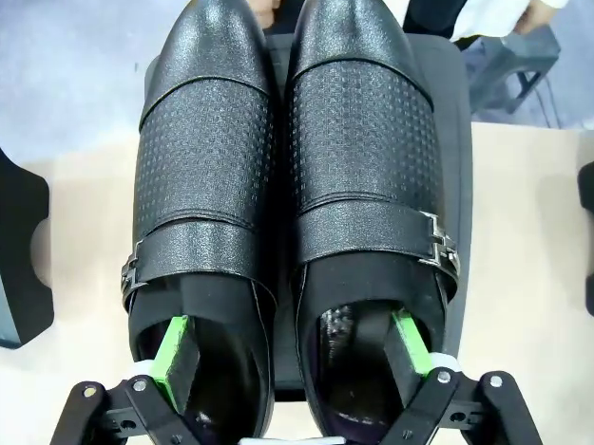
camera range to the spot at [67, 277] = 310 millimetres
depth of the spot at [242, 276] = 119 millimetres
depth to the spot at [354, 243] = 113 millimetres
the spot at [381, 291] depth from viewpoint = 106 millimetres
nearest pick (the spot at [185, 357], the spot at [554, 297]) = The spot at [185, 357]
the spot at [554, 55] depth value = 746 millimetres
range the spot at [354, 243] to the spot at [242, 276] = 40 millimetres
